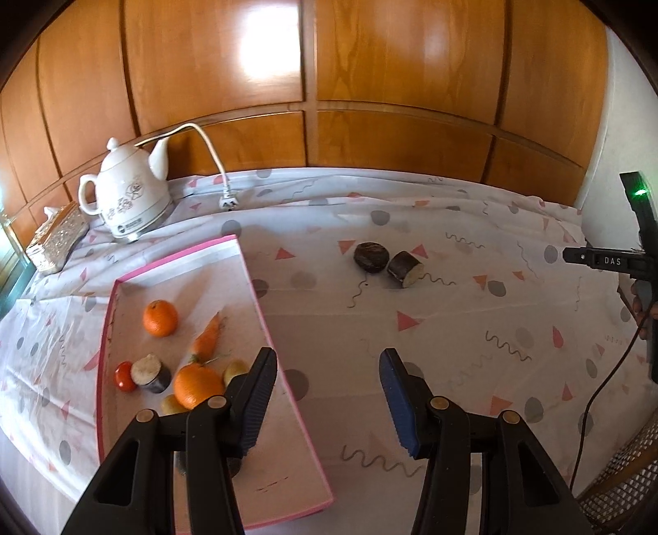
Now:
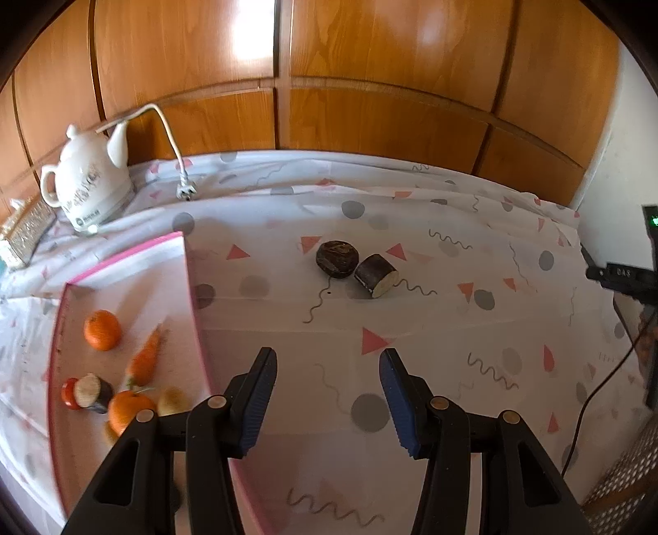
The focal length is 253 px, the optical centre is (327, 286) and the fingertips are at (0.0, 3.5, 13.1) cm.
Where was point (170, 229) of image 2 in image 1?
[219, 234]
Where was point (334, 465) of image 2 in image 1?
[381, 422]
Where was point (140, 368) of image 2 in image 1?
[204, 346]
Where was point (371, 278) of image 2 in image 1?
[401, 269]
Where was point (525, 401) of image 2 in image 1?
[538, 373]
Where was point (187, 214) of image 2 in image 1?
[235, 221]
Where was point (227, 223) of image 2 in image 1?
[271, 230]
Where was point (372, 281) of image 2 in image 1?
[402, 272]
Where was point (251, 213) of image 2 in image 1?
[292, 221]
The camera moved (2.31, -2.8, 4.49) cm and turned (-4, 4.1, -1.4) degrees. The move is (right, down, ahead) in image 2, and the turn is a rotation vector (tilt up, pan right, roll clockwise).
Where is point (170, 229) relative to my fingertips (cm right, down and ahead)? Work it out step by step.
In image 1: (219, 234)
Lens distortion: too large to triangulate
Depth by eye ≈ 26.9 cm
Right of the camera ≈ -19.8 cm
Down from the camera ≈ -7.2 cm
Offset = (right, down, depth) − fingertips = (-19.8, -7.2, 26.9) − (0.0, 3.5, 13.1) = (-19.8, -10.7, 13.8) cm
Is that point where the fingertips would close? no
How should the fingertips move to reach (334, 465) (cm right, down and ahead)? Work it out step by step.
In image 1: (381, 422)
Lens distortion: too large to triangulate
Depth by eye ≈ 14.6 cm
Right of the camera ≈ 0.5 cm
Down from the camera ≈ 12.6 cm
Offset = (right, down, depth) − fingertips = (0.5, 12.6, 14.6) − (0.0, 3.5, 13.1) = (0.5, 9.1, 1.5) cm
Is that point where the fingertips would close? no
